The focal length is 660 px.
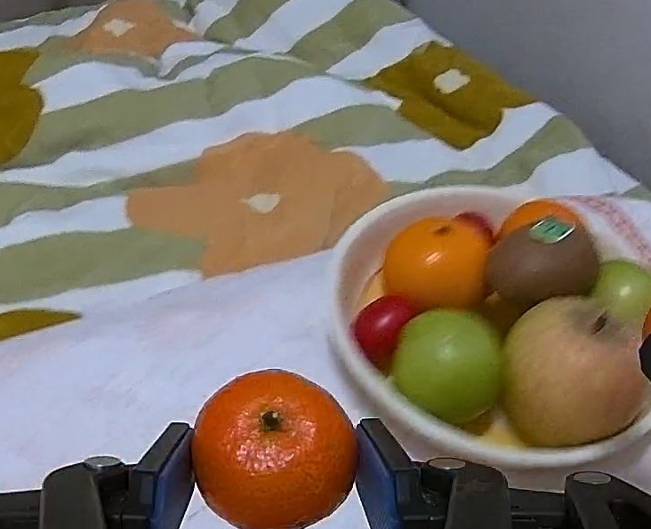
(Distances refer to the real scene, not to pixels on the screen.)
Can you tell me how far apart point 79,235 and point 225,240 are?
0.155 meters

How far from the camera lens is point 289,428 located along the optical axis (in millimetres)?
135

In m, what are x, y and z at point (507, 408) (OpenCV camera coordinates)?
(0.088, 0.068, 0.305)

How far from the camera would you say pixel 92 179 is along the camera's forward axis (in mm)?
753

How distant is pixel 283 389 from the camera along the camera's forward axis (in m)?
0.142

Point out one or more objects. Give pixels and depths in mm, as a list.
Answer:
- white fruit bowl (349,345): 313 mm
- mandarin (275,451): 132 mm
- large apple (571,372): 271 mm

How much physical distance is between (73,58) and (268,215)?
0.394 metres

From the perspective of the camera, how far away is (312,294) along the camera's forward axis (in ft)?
1.268

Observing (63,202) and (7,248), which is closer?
(7,248)

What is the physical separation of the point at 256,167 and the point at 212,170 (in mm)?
53

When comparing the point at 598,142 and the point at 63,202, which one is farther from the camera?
the point at 598,142

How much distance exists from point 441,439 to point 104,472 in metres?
0.200

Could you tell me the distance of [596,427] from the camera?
0.901 feet

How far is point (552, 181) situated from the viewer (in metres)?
0.737

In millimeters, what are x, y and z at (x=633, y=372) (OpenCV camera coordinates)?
(138, 47, 271)

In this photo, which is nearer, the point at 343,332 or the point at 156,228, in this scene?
the point at 343,332

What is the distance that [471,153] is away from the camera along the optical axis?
2.709ft

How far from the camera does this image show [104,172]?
76.0 centimetres
